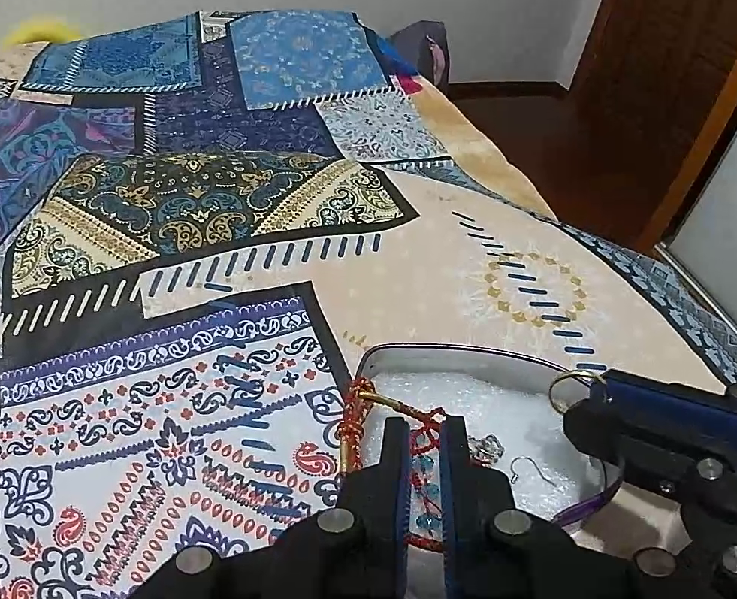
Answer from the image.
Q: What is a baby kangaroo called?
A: A joey
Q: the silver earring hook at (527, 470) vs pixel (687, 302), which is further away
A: Pixel (687, 302)
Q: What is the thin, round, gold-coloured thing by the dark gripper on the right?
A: A ring
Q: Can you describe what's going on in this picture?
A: Black gripper jaws reach over an open, white-lined box of jewellery on a bed with a patchwork-print cover.
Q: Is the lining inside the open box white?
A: Yes, it's white.
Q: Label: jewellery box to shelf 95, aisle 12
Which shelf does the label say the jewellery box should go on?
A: The jewellery box should go on shelf 95.
